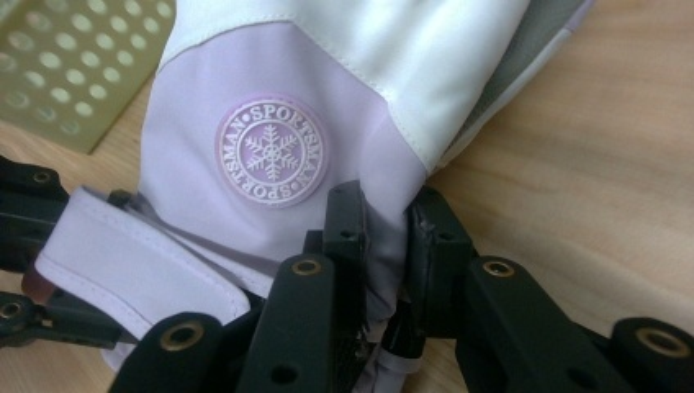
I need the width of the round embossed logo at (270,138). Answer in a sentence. In reality, the round embossed logo at (270,138) is 0.028 metres wide.
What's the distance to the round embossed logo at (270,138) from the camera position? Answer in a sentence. Relative to the camera, the round embossed logo at (270,138) sits at a depth of 0.095 metres.
